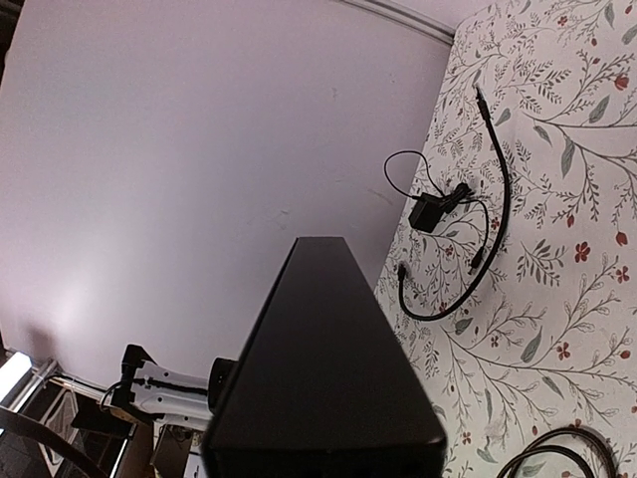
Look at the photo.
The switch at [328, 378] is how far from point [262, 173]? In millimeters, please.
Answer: 590
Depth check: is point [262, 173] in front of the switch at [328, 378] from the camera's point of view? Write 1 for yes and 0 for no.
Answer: 0
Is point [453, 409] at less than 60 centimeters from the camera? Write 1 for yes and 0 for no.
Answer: 1
